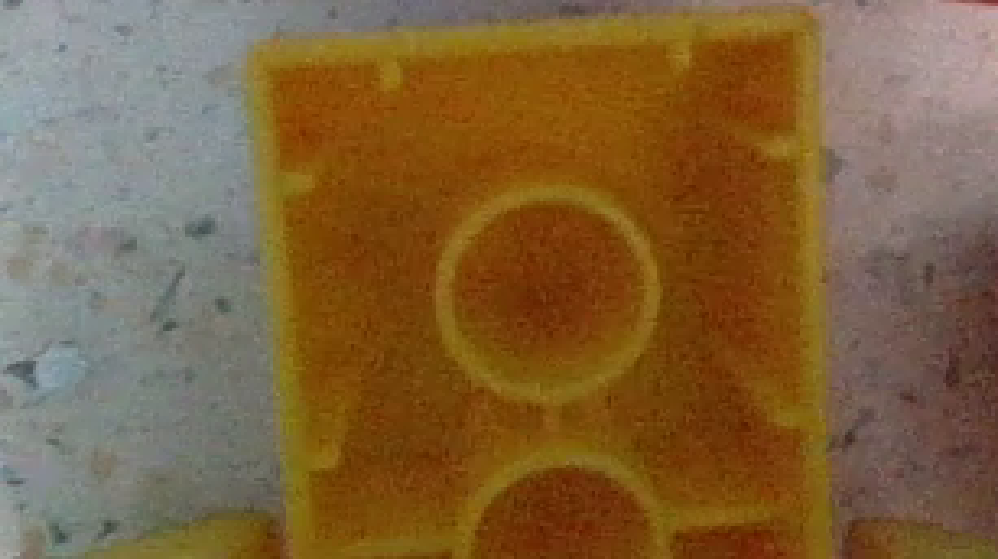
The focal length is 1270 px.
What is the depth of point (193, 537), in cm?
8.5
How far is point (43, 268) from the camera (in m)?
0.091
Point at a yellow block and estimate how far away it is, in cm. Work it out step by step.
Pixel: (544, 235)
Edges: (286, 473), (822, 456)
Span in pixels = √((822 - 286)² + (473 - 456)²) = 536 px
Physical span ≈ 3.1 cm
Depth = focal length · physical span / span in pixels = 1270 · 3.1 / 536 = 7.3 cm
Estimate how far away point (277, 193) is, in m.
0.070
